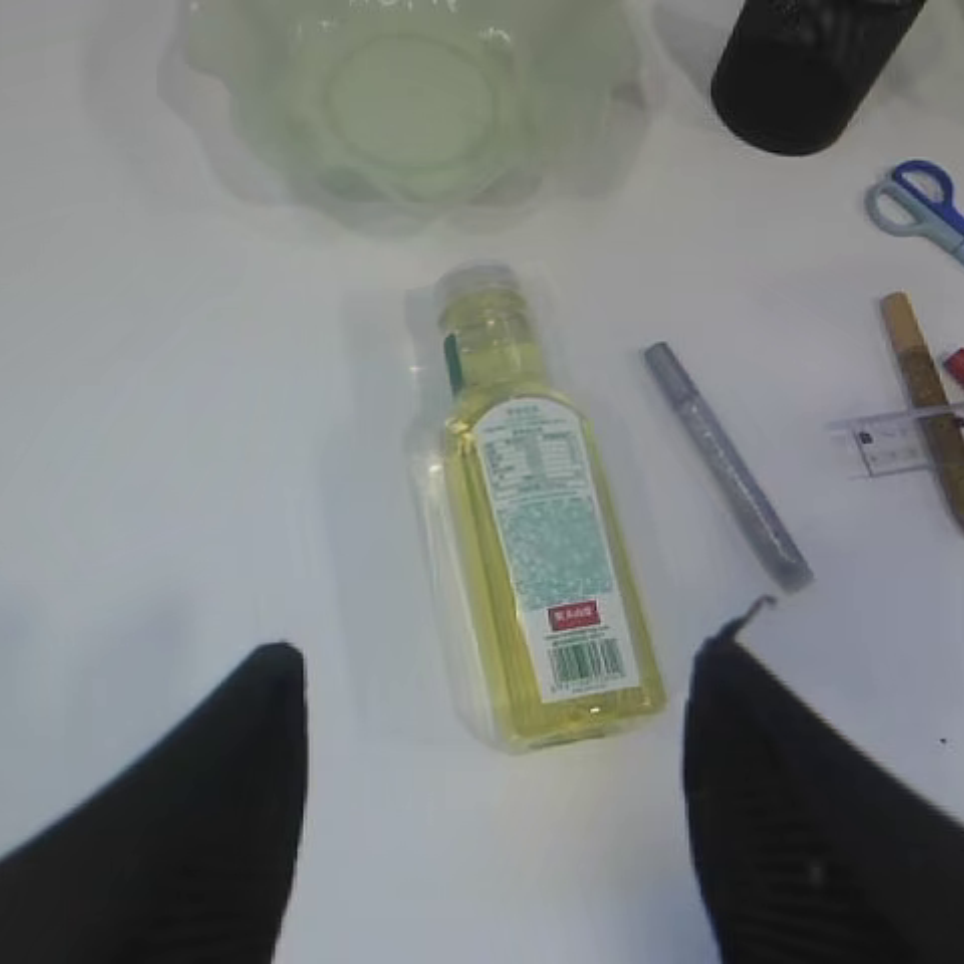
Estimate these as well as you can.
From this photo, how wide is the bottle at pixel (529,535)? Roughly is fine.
6 cm
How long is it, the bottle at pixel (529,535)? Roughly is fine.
20 cm
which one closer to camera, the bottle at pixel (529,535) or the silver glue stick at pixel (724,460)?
The bottle
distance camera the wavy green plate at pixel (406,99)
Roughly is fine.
53 cm
